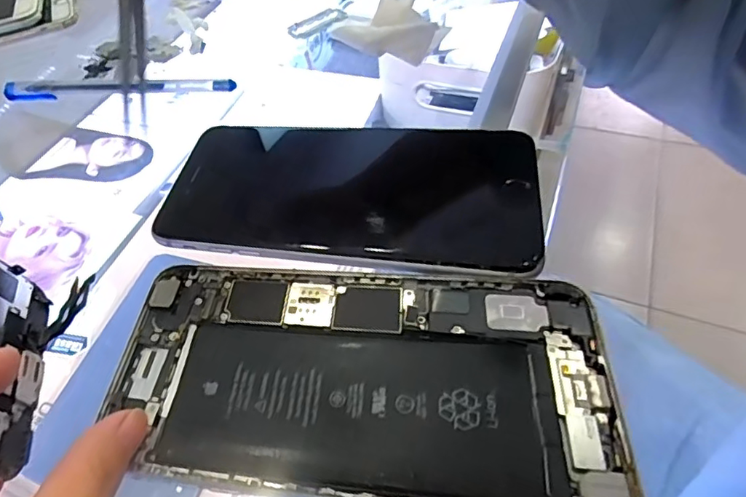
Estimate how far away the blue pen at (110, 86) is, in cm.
31.8
